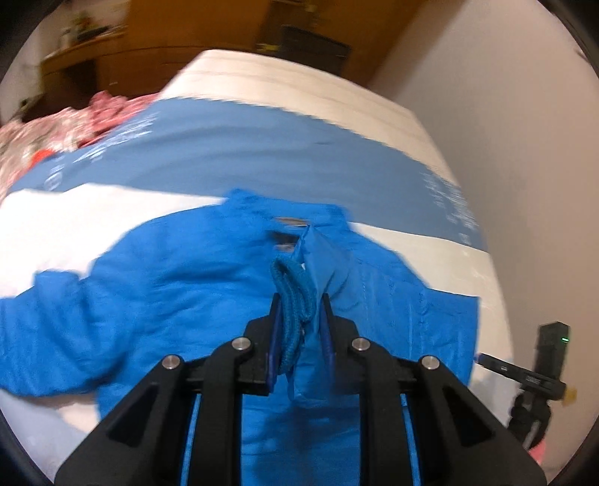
**Question:** Give the depth of the spot at (371, 129) relative to the camera.
**Answer:** 60.9 centimeters.

**Question:** How far back from the lens is the spot at (409, 277)?
**Answer:** 34.3 centimeters.

**Question:** What is the distance between the camera and the spot at (118, 148)?
**Answer:** 28.1 centimeters.

**Question:** Of the spot at (485, 270) and the spot at (144, 215), which lies nearer to the camera?
**Answer:** The spot at (144, 215).

**Question:** Let me know the depth of the spot at (170, 180).
**Answer:** 29.4 centimeters.

